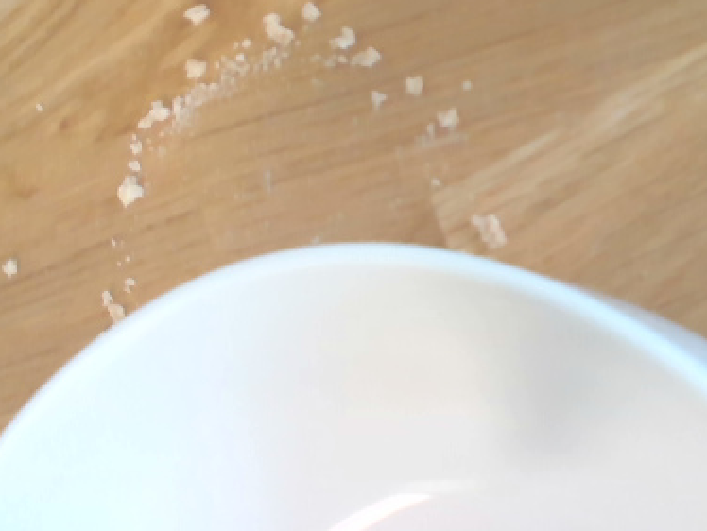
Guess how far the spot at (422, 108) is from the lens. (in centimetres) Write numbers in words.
twenty-two centimetres
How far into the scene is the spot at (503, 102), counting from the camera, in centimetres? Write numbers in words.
twenty-one centimetres
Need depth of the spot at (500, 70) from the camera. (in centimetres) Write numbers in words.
twenty-one centimetres
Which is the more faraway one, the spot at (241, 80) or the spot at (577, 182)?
the spot at (241, 80)
